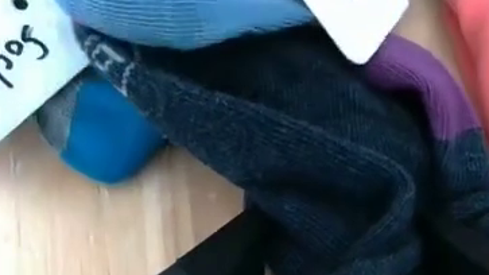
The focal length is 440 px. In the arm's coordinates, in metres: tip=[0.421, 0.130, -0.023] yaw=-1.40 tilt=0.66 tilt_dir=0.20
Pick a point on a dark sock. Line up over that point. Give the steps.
Dark sock: at (329, 165)
Going straight down, the gripper lands at: (348, 229)
Gap right in the picture ≈ -0.005 m
Gap up in the picture ≈ 0.010 m
Picture right, in the arm's axes = (cos(yaw), sin(yaw)) = (cos(-1.40), sin(-1.40)) = (0.170, -0.985)
Picture up, in the arm's axes = (-sin(yaw), cos(yaw)) = (0.985, 0.170)
Move = gap right * picture right + gap up * picture up = -0.005 * (0.170, -0.985) + 0.010 * (0.985, 0.170) = (0.009, 0.007) m
Goal = tip + move = (0.421, 0.130) + (0.009, 0.007) = (0.430, 0.137) m
Distance to move = sqrt(0.009^2 + 0.007^2) = 0.011 m
Lined up before moving (within 0.02 m)? 0.011 < 0.02, so yes
